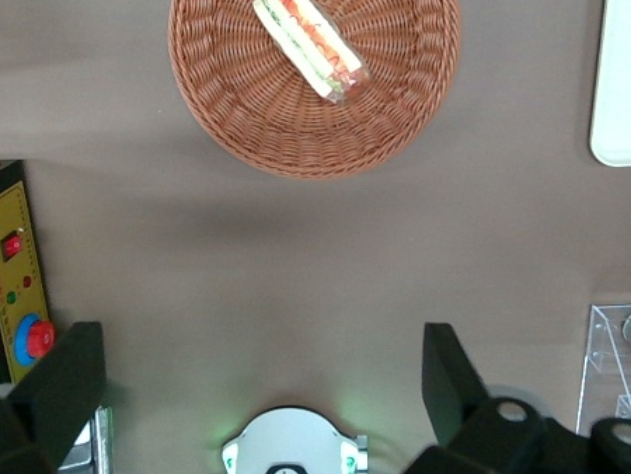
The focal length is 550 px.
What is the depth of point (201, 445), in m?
0.76
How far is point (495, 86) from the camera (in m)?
0.61
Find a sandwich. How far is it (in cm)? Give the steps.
Pixel: (307, 39)
Opposite edges: (286, 54), (329, 20)
Span in the image = sqrt((329 - 286)**2 + (54 - 20)**2) = 55 px
True span ~ 5.1 cm
Depth = focal length * true span / span in the image = 550 * 5.1 / 55 = 51.0 cm
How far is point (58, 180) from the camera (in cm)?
64.9
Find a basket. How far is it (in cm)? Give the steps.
Pixel: (223, 100)
Opposite edges: (168, 30), (459, 30)
Span in the image = 459 - 168 = 291 px
True span ~ 29.1 cm
Depth = focal length * true span / span in the image = 550 * 29.1 / 291 = 55.0 cm
